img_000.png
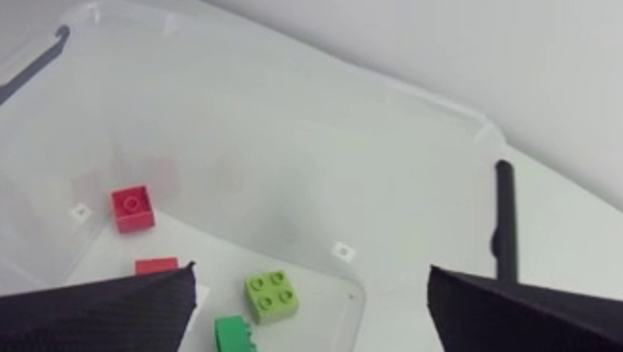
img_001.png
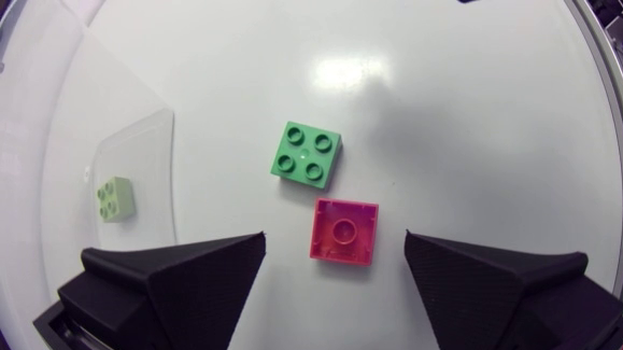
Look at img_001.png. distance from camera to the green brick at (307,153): 13.1 centimeters
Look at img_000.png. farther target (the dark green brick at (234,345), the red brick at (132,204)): the red brick
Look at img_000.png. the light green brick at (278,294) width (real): 3.4 centimeters
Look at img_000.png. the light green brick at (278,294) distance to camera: 30.9 centimeters
